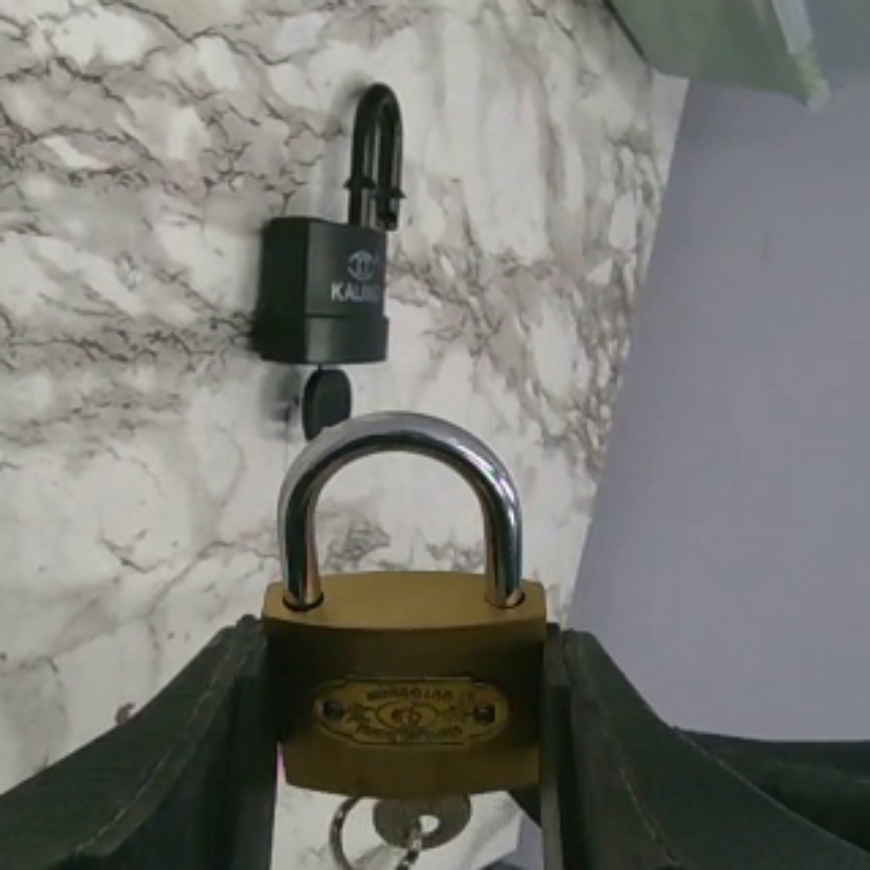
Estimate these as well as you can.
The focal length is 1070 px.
- Is the brass padlock seen at (406, 675) wider than 1.5 centimetres across?
- Yes.
- is the black padlock seen at (322, 267) closer to the camera than the brass padlock seen at (406, 675) or farther? one word please
- Farther.
- Given the black padlock seen at (322, 267), is the brass padlock seen at (406, 675) down or up from it in the picture?
- Down.
